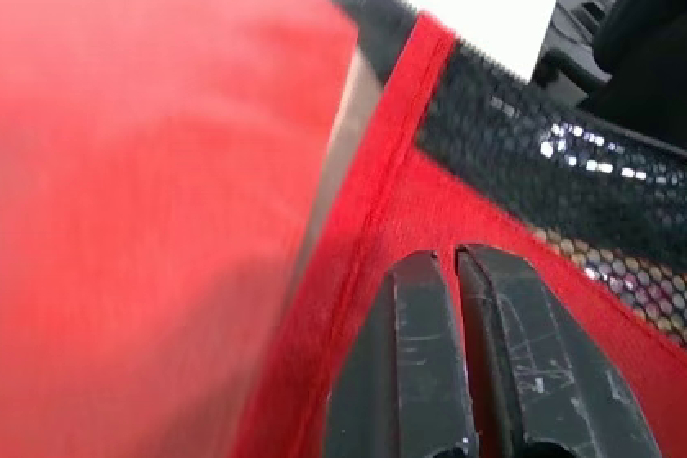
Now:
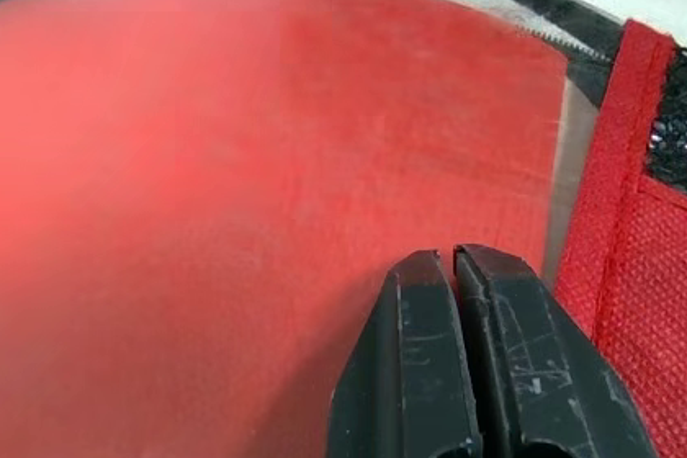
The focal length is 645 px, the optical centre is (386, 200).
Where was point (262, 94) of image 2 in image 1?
[86, 41]
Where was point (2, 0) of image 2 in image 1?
out of view
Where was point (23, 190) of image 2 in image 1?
out of view
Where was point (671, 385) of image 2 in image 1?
hidden
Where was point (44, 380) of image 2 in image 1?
out of view
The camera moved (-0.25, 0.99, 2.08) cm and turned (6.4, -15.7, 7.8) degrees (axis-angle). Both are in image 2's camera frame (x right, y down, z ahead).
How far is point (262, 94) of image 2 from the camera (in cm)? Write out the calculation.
In image 1: (86, 41)
Lens distortion: small
Without the rotation = (86, 41) rotated by (-6.4, 15.7, -7.8) degrees = (272, 152)
Shift in y = 152 - 94 = 58 px
Pixels from centre = 152 - 200 = -48 px
Depth = (focal length · move down - pixels from centre · move ahead) / shift = (645 · 0.99 - (-48) · 2.08) / 58 = (638.55 - (-99.84)) / 58 = 738.39 / 58 = 12.7 cm
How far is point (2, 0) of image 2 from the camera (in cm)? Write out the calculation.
In image 1: out of view, so can't triangulate
Depth by eye ≈ 13.7 cm
